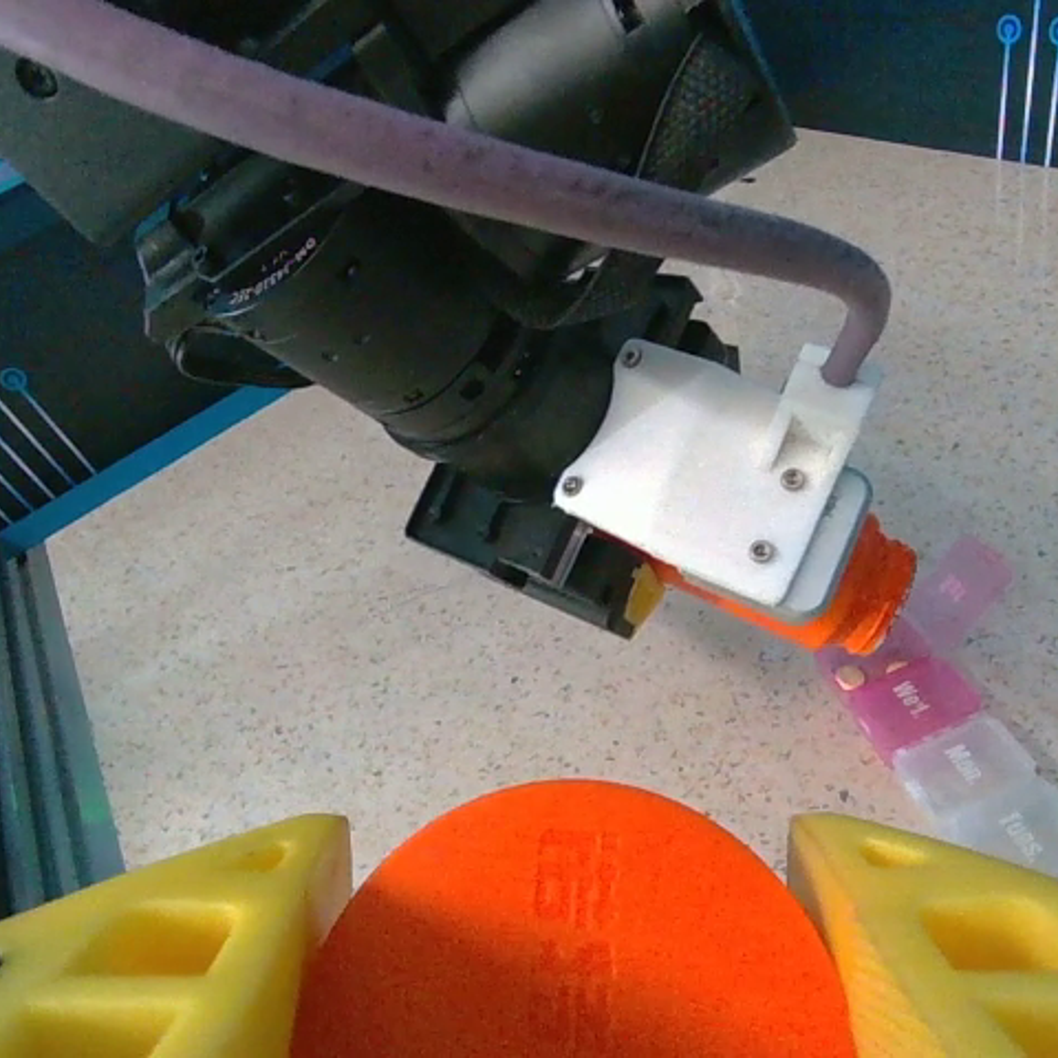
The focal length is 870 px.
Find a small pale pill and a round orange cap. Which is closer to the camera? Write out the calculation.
Small pale pill: at (849, 677), depth ≈ 33.8 cm
Round orange cap: at (567, 918), depth ≈ 7.8 cm
Compare the depths: 7.8 < 33.8
Answer: round orange cap
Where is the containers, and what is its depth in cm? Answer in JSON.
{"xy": [966, 750], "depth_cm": 29.5}
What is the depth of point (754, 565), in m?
0.22
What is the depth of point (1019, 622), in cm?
34.8
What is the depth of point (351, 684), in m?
0.43
